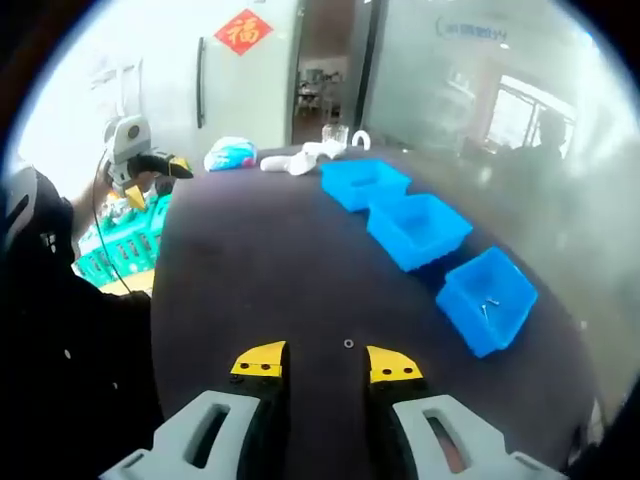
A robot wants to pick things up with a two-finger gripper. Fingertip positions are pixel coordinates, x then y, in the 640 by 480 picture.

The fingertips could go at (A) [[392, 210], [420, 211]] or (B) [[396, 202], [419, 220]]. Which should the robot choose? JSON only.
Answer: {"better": "B", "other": "too_narrow"}

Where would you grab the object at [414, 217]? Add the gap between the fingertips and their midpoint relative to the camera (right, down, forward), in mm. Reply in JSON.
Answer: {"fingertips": [[423, 243], [457, 260]], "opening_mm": 63, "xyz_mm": [172, 8, 302]}

